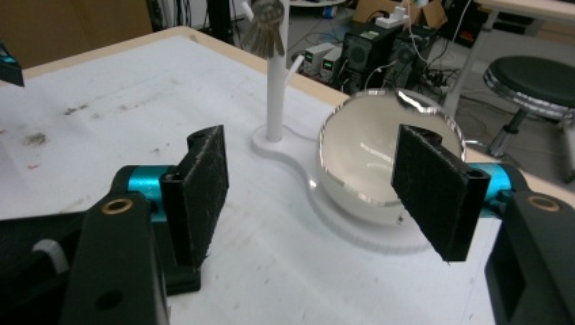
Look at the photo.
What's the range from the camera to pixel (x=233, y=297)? ~249 mm
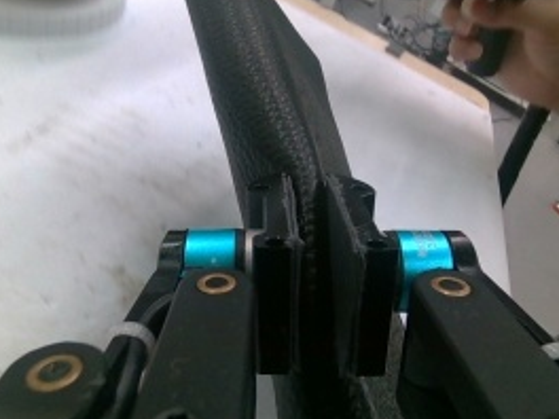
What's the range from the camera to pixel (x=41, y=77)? ~250 mm
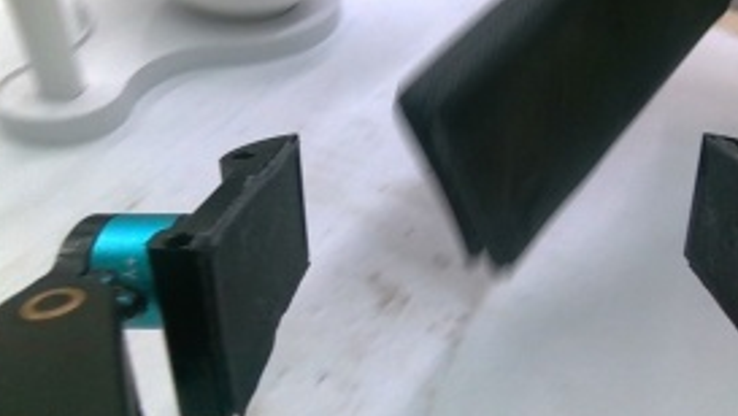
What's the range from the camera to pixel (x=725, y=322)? ~249 mm
